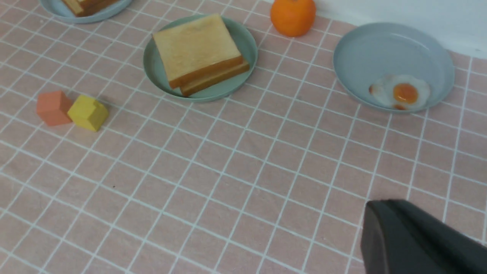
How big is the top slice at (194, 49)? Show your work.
Physical size: about 11.3 cm
Edge pixels: (162, 61), (231, 36)
Apparent size = sqrt((231 - 162)^2 + (61 - 36)^2) = 73 px
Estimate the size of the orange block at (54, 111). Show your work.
Physical size: about 4.8 cm
Edge pixels: (51, 92), (57, 124)
Apparent size = sqrt((57 - 51)^2 + (124 - 92)^2) = 33 px
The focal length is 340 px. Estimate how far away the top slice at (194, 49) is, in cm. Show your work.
Depth = focal length * physical size / apparent size = 340 * 11.3 / 73 = 52.6 cm
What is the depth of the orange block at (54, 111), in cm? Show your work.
Depth = focal length * physical size / apparent size = 340 * 4.8 / 33 = 49.5 cm
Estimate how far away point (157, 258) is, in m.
0.421
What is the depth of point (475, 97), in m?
0.532
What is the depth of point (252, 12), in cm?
64.4
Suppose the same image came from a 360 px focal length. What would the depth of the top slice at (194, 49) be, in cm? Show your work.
Depth = focal length * physical size / apparent size = 360 * 11.3 / 73 = 55.7 cm
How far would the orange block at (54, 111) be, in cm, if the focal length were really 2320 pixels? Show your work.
Depth = focal length * physical size / apparent size = 2320 * 4.8 / 33 = 337.5 cm
